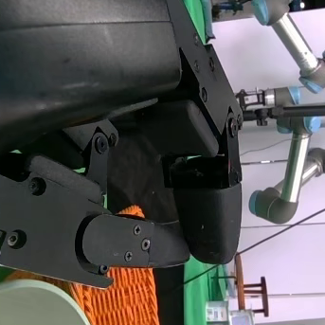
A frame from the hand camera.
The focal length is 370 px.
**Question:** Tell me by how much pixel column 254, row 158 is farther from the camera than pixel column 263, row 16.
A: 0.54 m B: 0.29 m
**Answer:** A

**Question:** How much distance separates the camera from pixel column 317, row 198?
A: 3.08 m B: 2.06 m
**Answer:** B

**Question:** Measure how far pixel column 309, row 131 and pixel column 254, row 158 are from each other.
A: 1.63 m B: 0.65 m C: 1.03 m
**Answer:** B

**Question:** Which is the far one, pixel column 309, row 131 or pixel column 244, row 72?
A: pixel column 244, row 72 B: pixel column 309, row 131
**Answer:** A

